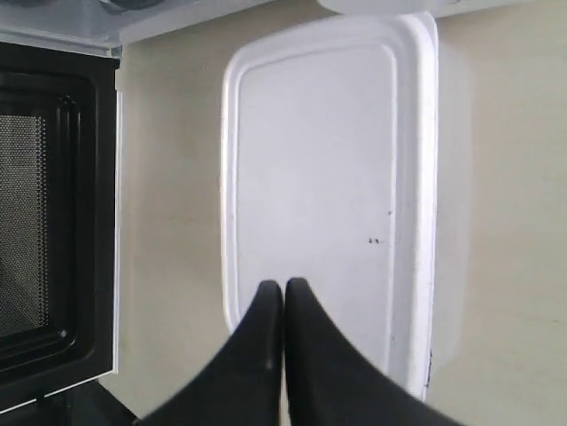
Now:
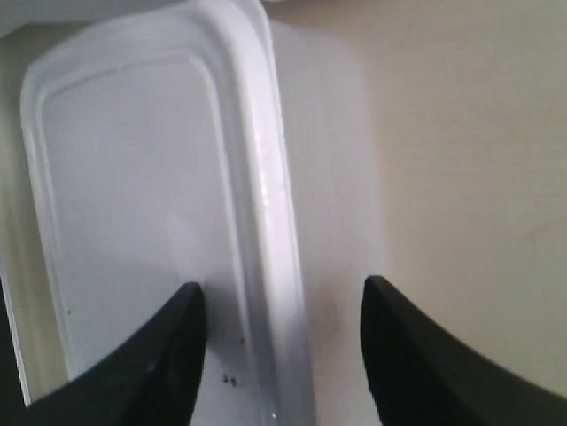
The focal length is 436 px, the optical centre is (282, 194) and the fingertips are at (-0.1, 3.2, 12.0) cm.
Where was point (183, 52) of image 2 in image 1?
[377, 42]
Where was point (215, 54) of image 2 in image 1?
[401, 43]
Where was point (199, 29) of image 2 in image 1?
[392, 29]
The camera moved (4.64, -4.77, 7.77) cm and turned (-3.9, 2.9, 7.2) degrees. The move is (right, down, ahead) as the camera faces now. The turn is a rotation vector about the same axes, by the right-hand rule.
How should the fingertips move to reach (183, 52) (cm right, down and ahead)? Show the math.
In image 1: (377, 42)
Lens distortion: small
With the camera's turn undone = (377, 42) rotated by (3.9, -2.9, -7.2) degrees = (334, 0)
Disparity in x = 334 - 183 = 151 px
Pixels from centre = 334 - 282 = 52 px
Depth = (focal length · move right - pixels from centre · move ahead) / disparity = (436 · 4.64 - 52 · 7.77) / 151 = (2023.04 - 404.04) / 151 = 1619 / 151 = 10.7 cm
Right of the camera = (x - centre x) · depth / focal length = (183 - 282) · 10.7 / 436 = -2.4 cm
Down from the camera = (y - centre y) · depth / focal length = (52 - 194) · 10.7 / 436 = -3.5 cm
Offset = (right, down, depth) - fingertips = (-2.4, -3.5, 10.7) - (-0.1, 3.2, 12.0) = (-2.3, -6.7, -1.3) cm
Between the fingers? no
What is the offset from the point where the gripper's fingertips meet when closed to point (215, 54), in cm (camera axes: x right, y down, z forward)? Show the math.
In image 1: (401, 43)
Lens distortion: small
With the camera's turn undone = (401, 43) rotated by (3.9, -2.9, -7.2) degrees = (359, -2)
Disparity in x = 359 - 215 = 144 px
Pixels from centre = 359 - 282 = 77 px
Depth = (focal length · move right - pixels from centre · move ahead) / disparity = (436 · 4.64 - 77 · 7.77) / 144 = (2023.04 - 598.29) / 144 = 1424.75 / 144 = 9.9 cm
Right of the camera = (x - centre x) · depth / focal length = (215 - 282) · 9.9 / 436 = -1.5 cm
Down from the camera = (y - centre y) · depth / focal length = (54 - 194) · 9.9 / 436 = -3.2 cm
Offset = (right, down, depth) - fingertips = (-1.5, -3.2, 9.9) - (-0.1, 3.2, 12.0) = (-1.4, -6.4, -2.1) cm
Between the fingers? no
